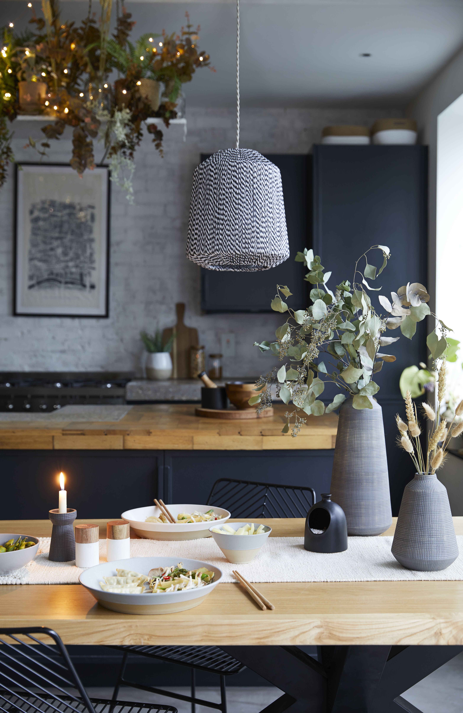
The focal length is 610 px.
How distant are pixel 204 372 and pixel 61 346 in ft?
6.29

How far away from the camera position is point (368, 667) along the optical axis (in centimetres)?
127

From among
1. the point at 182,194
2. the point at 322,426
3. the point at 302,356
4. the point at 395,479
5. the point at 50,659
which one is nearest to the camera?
the point at 50,659

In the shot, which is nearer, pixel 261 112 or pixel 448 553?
pixel 448 553

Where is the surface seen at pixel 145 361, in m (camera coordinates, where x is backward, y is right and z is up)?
(-4.68, -0.66, -0.04)

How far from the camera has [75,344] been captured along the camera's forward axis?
192 inches

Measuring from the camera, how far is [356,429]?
159 centimetres

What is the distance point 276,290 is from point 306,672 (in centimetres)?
323

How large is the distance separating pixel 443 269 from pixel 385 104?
1583mm

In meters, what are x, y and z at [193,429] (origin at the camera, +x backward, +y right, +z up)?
(-2.56, -0.16, -0.31)

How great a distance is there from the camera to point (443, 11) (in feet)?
10.9

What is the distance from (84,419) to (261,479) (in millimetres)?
854

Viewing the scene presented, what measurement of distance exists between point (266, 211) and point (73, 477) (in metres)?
1.41

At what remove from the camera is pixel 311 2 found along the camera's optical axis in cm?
325

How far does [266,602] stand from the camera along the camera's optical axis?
1.16 m

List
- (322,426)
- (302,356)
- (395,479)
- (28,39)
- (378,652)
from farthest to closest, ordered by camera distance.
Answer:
(395,479) > (28,39) > (322,426) > (302,356) > (378,652)

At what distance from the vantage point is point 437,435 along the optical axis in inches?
51.3

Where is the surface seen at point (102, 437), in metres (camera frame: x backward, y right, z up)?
(-2.53, -0.53, -0.33)

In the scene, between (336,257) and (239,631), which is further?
(336,257)

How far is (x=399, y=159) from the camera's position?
415cm

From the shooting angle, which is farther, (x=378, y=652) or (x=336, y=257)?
(x=336, y=257)

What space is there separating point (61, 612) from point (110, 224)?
13.2 feet

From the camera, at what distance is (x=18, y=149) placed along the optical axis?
4.80m
